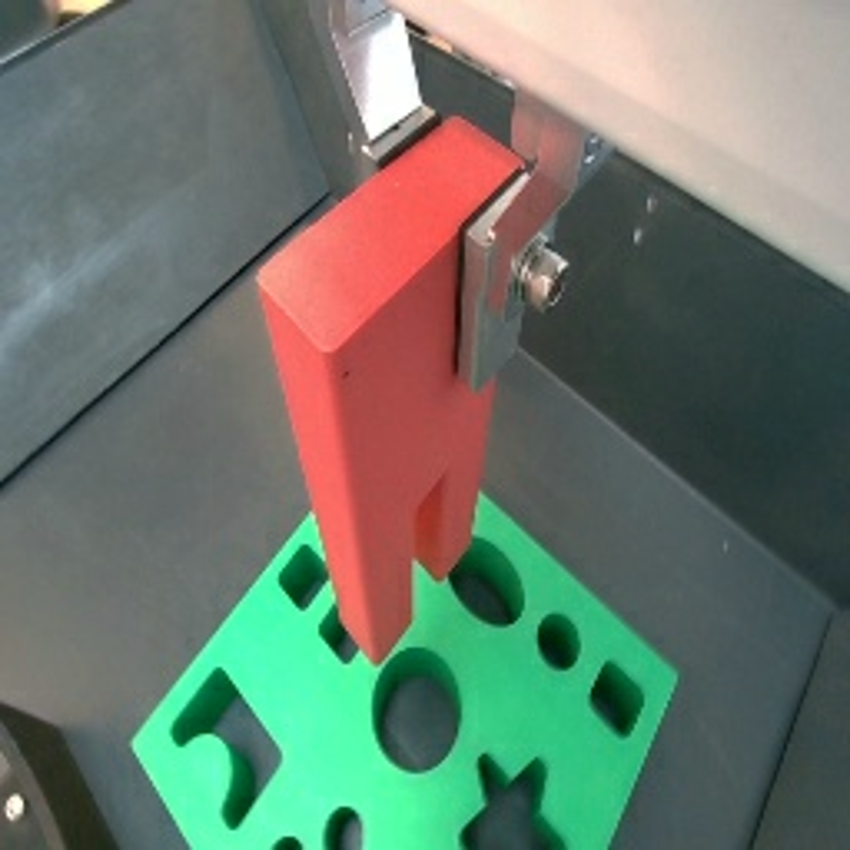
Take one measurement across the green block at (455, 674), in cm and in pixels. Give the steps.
Physical size ≈ 29.1 cm
Edges: (187, 674), (672, 674)
Size in the image = 672 - 187 = 485 px
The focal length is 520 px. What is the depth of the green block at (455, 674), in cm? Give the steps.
Distance = focal length × physical size / size in the image = 520 × 29.1 / 485 = 31.2 cm
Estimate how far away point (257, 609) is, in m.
0.33
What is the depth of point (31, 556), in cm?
40.2
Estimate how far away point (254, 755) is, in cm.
33.6
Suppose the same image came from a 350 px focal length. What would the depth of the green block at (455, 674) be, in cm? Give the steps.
Distance = focal length × physical size / size in the image = 350 × 29.1 / 485 = 21.0 cm
